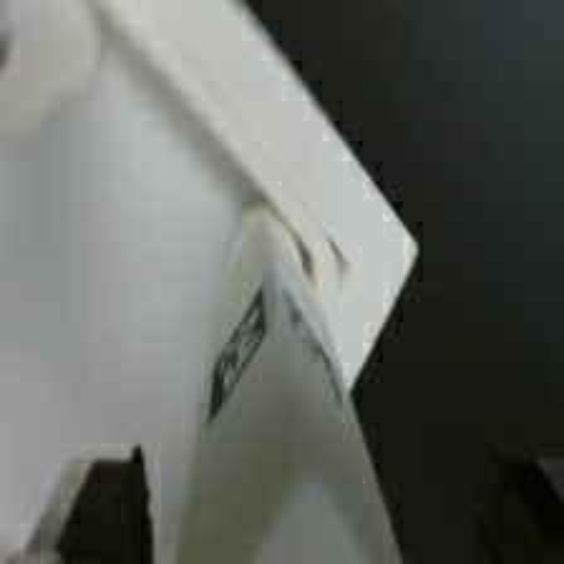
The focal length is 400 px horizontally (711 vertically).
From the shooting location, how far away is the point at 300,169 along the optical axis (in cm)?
15.8

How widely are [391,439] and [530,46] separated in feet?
0.411

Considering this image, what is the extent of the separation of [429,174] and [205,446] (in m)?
0.140

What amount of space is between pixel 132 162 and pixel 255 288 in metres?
0.101

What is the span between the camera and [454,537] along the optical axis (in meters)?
0.226

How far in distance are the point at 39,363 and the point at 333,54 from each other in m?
0.160

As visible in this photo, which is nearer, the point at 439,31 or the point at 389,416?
the point at 439,31

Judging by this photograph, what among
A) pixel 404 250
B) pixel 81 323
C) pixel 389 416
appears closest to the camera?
pixel 404 250

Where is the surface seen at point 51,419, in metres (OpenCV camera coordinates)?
(-0.114, 0.039, 0.195)

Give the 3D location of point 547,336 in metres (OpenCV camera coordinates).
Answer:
(0.137, 0.017, 0.209)

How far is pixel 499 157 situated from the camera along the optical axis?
7.52 inches

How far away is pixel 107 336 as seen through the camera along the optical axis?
19.0 centimetres

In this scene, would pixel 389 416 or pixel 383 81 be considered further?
pixel 389 416

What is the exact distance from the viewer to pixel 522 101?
7.37 inches

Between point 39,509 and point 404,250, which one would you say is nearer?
point 404,250

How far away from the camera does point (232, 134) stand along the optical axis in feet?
0.503

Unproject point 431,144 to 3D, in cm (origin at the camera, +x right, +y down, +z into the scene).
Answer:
(6.9, -3.5, 18.8)

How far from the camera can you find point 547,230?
199 millimetres

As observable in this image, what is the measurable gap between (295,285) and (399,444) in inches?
5.10

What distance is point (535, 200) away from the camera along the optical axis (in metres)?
0.196

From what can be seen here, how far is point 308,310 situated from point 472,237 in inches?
4.99

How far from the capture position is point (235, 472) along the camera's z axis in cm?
7.4

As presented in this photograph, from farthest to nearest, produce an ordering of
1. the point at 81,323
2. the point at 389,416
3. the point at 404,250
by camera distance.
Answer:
the point at 389,416
the point at 81,323
the point at 404,250
